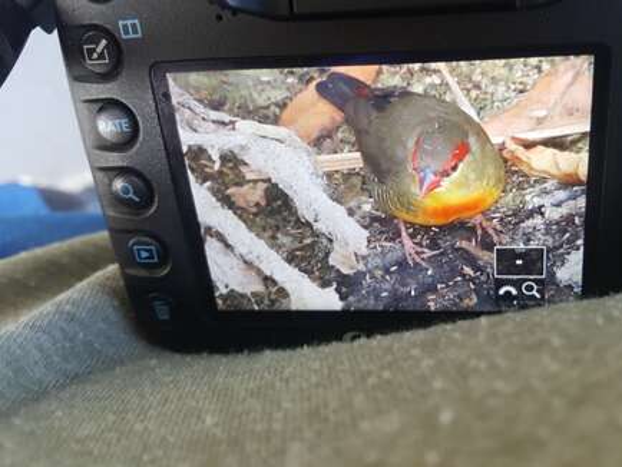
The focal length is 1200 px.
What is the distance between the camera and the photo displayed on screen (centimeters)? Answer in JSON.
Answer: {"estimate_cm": 20.1}
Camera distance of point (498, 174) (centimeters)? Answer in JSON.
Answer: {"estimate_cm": 19.9}
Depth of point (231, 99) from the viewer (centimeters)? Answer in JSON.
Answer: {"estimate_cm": 20.0}
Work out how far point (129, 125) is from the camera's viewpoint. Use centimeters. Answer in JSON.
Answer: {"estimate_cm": 20.4}
